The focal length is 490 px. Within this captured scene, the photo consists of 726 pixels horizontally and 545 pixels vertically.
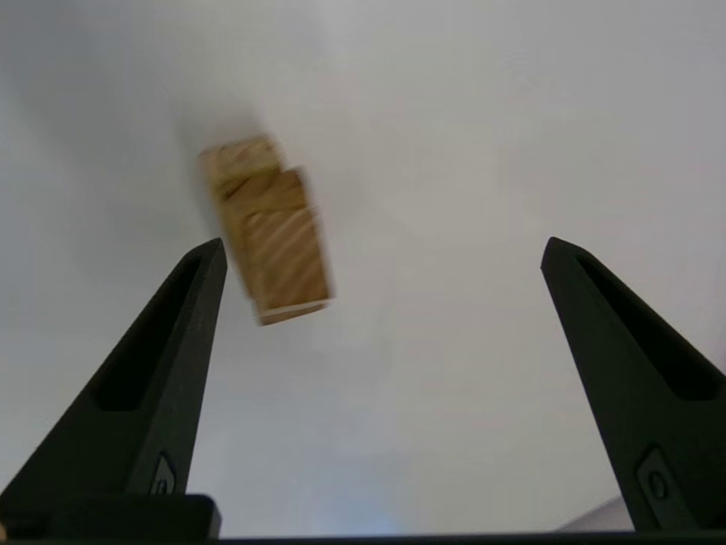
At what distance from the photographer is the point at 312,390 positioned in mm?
304

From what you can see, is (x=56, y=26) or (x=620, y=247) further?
(x=620, y=247)

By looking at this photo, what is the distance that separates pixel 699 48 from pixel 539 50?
0.105m

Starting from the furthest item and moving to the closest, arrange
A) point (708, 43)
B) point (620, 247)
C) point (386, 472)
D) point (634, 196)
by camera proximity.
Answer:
point (386, 472) → point (620, 247) → point (634, 196) → point (708, 43)

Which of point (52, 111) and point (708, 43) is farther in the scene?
point (708, 43)

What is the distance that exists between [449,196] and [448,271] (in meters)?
0.050

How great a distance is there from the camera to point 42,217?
0.622 feet

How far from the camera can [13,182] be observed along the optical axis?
179 millimetres

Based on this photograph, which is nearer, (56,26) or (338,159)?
(56,26)

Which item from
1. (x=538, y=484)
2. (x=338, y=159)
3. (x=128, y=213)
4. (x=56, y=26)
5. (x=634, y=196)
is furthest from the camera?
(x=538, y=484)

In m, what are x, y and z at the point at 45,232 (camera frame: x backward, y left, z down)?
(-0.193, 0.128, -0.016)

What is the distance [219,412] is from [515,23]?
25.5 cm

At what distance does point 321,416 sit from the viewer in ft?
1.052

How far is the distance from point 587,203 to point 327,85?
0.184 m

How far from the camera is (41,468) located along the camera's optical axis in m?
0.064

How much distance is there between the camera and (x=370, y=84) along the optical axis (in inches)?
8.18

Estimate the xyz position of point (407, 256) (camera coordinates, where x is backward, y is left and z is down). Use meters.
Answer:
(-0.270, -0.024, -0.008)

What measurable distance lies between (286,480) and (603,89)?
0.318 meters

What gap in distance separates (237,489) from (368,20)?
0.301 m

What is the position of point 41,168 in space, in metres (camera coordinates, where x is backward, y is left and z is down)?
(-0.179, 0.120, -0.039)

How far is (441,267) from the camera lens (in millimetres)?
284

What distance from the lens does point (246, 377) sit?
27.8cm

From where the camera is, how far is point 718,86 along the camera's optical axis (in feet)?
0.931
